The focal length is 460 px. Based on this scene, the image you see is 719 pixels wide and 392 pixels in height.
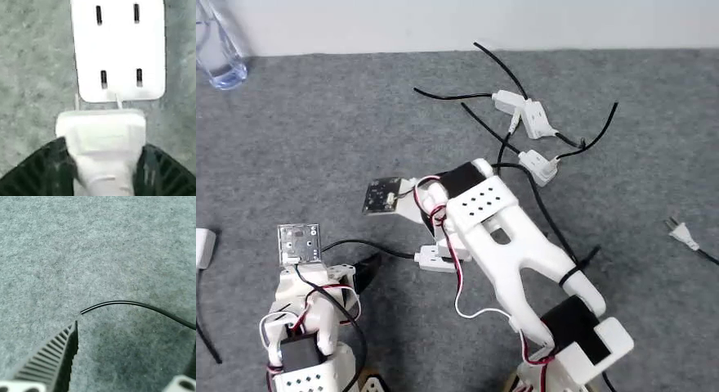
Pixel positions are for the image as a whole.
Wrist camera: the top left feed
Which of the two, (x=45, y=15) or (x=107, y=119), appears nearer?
(x=107, y=119)

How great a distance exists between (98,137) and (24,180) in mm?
25

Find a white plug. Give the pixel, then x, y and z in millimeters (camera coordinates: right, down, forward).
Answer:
(100, 136), at (1, 11, 127)

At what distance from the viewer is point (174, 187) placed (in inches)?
4.33

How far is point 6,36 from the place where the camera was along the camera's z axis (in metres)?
0.17

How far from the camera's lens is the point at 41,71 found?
17.7 cm

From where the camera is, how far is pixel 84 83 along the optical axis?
0.16 m

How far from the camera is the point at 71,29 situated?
0.17 m

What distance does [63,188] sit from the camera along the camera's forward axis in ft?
0.38

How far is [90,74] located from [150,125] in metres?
0.04

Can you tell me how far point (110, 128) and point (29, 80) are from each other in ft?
0.20

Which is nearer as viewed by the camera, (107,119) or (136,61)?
(107,119)

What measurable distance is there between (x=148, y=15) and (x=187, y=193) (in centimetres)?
6.2

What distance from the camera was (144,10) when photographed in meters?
0.14

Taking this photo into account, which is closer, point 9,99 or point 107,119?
point 107,119

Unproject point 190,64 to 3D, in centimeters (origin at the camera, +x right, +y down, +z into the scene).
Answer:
(3.5, -1.3, 17.1)

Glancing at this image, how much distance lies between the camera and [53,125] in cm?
18.7

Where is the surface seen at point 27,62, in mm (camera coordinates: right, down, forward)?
(-26, -13, 175)
